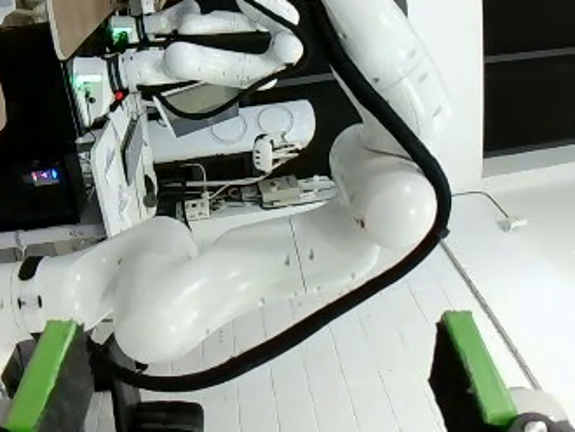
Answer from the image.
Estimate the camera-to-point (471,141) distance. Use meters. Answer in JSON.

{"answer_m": 5.11}

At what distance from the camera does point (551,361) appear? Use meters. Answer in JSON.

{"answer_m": 3.42}

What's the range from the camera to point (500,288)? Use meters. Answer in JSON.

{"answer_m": 4.06}

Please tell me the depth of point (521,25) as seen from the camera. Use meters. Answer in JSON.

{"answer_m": 4.87}

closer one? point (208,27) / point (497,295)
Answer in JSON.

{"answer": "point (208,27)"}

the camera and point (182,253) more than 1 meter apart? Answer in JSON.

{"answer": false}

